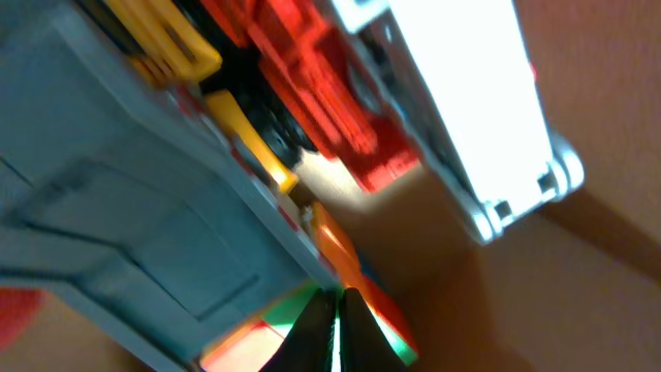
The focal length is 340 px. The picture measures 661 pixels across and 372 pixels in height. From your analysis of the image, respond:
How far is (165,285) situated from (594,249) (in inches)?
5.64

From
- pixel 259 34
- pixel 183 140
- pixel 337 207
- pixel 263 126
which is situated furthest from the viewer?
pixel 337 207

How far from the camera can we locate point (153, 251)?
0.07 metres

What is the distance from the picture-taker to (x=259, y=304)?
77 millimetres

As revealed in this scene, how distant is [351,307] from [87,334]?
5.59 inches

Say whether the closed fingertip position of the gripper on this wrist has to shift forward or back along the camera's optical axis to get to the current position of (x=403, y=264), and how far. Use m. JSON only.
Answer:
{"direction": "forward", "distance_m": 0.061}

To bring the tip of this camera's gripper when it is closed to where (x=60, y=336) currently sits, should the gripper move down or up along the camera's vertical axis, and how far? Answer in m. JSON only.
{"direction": "down", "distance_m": 0.033}

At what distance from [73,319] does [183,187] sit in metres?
0.13

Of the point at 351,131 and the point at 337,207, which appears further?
the point at 337,207

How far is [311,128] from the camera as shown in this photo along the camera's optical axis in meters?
0.08

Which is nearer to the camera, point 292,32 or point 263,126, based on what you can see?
point 292,32

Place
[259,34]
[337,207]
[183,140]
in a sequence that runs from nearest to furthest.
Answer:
1. [183,140]
2. [259,34]
3. [337,207]

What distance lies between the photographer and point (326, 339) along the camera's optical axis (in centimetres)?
6.7

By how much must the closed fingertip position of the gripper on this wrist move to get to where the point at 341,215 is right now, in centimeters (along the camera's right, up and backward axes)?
(0.4, 2.2, -4.7)

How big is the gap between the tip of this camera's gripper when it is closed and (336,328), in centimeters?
2.0

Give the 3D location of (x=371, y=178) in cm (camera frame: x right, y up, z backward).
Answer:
(0.9, 0.2, -7.9)

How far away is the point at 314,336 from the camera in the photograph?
0.216 feet

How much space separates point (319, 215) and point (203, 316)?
0.188 ft

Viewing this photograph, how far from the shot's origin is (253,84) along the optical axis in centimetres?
9.3

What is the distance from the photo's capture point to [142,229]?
0.06m

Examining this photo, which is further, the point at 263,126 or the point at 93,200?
the point at 263,126

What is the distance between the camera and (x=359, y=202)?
0.14 metres

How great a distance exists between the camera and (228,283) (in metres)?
0.07

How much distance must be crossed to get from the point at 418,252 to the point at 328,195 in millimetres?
52

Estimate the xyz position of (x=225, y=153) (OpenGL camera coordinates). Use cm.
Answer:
(-1.9, 0.6, -6.0)

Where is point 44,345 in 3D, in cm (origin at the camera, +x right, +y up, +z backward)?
(-12.8, -7.1, -14.8)

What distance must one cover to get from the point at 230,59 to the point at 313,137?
3.1 cm
